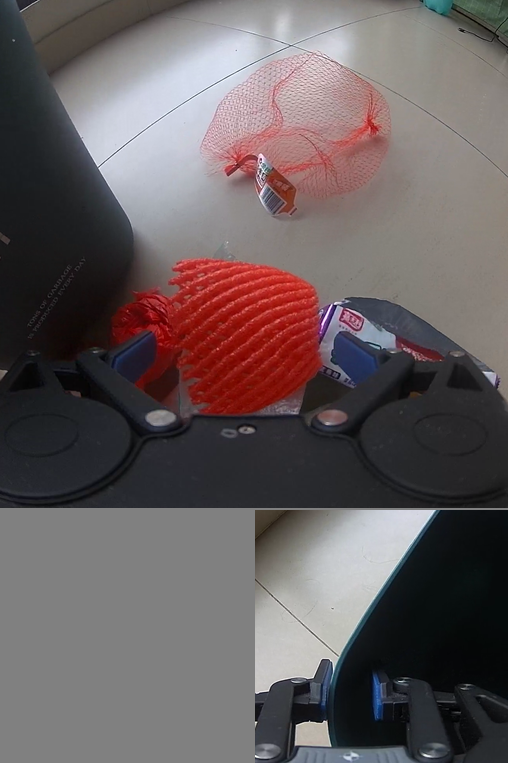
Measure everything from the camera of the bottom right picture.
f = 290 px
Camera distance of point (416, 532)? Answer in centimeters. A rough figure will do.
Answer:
50 centimeters
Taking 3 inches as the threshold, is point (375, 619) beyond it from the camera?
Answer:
yes
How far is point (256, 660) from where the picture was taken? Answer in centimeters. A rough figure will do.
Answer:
44 centimeters
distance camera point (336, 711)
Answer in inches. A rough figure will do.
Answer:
5 inches
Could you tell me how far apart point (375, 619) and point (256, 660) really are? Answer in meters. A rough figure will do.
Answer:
0.37 meters
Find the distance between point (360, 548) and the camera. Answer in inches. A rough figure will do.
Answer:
20 inches
